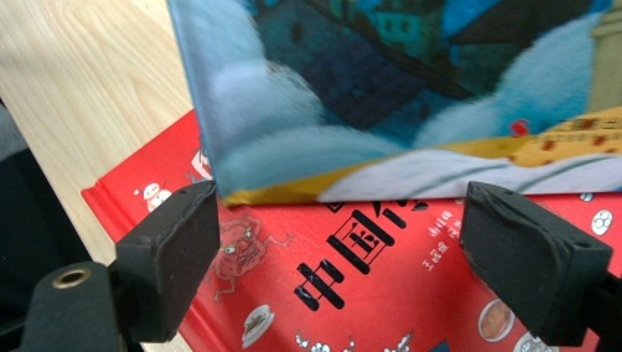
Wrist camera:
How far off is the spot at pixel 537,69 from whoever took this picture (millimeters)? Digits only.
86
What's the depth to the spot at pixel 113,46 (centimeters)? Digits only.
20.8
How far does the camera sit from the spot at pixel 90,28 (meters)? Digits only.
0.219
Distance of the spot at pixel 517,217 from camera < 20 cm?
yes
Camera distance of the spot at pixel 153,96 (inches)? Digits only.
7.2
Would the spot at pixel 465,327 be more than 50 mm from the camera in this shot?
yes
